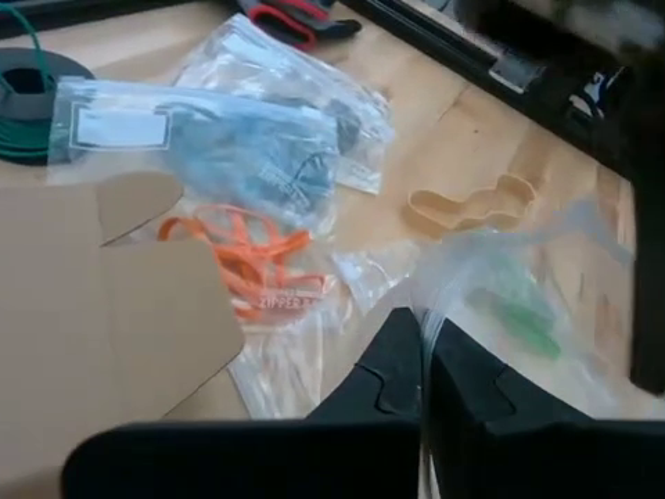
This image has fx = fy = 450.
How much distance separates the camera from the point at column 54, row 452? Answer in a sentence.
The range from the camera to the point at column 54, row 452 is 6.0 inches.

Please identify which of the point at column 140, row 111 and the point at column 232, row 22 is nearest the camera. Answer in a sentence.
Of the point at column 140, row 111 and the point at column 232, row 22, the one in front from the camera's view is the point at column 140, row 111.

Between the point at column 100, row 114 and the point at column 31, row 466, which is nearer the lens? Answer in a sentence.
Between the point at column 31, row 466 and the point at column 100, row 114, the lens is nearest to the point at column 31, row 466.

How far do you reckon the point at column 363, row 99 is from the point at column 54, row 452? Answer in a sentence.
The point at column 363, row 99 and the point at column 54, row 452 sit about 14.6 inches from each other.

